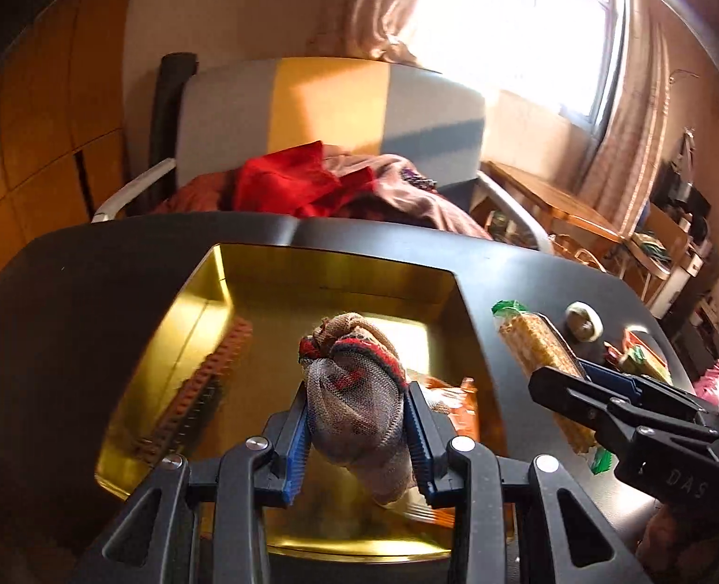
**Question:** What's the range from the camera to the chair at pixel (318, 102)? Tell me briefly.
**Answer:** Roughly 0.801 m from the viewpoint.

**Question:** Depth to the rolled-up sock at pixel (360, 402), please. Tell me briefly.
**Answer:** Maybe 0.095 m.

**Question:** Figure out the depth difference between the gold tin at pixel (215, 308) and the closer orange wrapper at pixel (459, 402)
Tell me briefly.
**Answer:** Around 0.120 m, I think.

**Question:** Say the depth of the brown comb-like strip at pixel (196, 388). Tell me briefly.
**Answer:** Close to 0.186 m.

